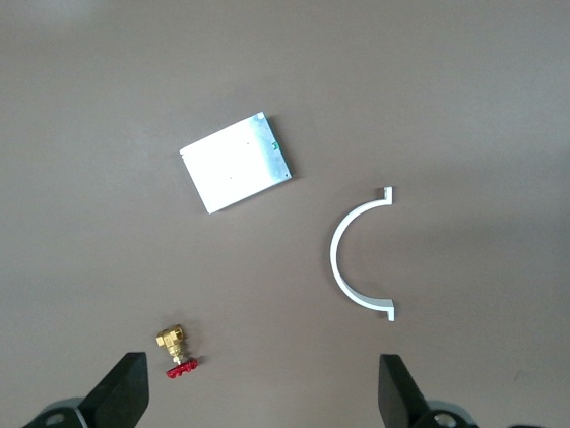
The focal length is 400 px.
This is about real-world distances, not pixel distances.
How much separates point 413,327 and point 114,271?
481mm

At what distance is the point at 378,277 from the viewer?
59.8 centimetres

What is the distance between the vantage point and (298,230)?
1.964ft

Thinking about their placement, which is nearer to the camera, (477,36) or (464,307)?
(477,36)

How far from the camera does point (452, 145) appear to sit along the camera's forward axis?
0.567 metres

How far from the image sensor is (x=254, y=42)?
1.867 feet

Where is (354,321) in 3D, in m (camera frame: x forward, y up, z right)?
(0.610, -0.169, 0.108)

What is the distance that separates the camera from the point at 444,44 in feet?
1.808

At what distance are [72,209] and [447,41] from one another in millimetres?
611

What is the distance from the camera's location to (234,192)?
56.0cm

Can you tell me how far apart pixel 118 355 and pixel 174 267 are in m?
0.184

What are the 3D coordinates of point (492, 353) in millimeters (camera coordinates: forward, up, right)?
(601, -217, 324)

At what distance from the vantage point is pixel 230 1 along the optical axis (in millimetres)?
565

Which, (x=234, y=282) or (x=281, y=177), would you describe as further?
(x=234, y=282)

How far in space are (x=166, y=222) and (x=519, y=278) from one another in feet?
1.788

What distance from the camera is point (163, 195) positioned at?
60.7 cm

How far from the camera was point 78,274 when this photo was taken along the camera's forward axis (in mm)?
633

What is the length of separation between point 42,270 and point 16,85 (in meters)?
0.289

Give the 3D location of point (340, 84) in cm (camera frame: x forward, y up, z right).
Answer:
(56.8, 18.4, 8.0)

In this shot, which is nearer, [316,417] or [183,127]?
[183,127]

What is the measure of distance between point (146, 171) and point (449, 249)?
1.552 ft
